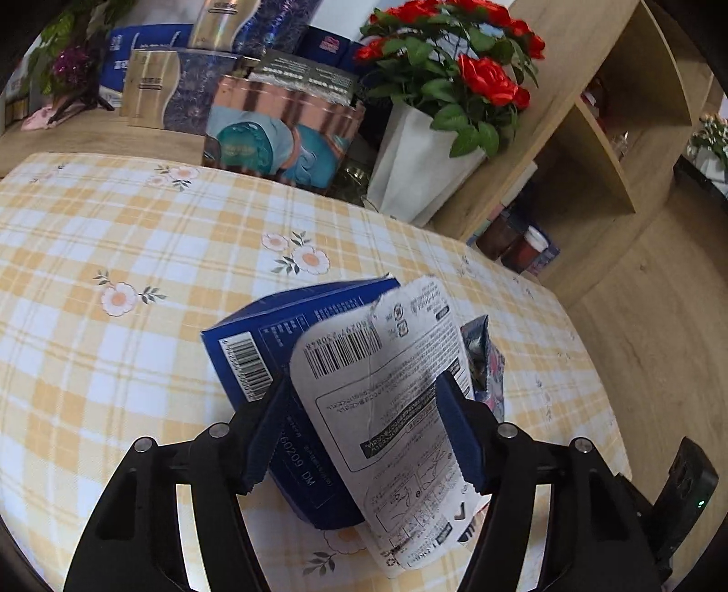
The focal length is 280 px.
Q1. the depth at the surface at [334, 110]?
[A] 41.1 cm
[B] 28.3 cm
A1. [B]

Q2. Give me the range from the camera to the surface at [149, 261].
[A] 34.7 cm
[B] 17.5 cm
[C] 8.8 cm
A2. [B]

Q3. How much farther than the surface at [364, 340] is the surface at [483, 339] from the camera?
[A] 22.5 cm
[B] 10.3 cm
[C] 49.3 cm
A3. [B]

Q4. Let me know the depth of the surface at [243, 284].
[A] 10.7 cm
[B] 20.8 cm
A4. [B]

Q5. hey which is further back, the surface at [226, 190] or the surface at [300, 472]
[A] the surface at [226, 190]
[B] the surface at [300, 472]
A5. [A]

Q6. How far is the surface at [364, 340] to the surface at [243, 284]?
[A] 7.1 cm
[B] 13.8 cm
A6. [B]

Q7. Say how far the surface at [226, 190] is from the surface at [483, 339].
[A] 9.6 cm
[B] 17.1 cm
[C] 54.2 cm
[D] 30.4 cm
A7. [D]

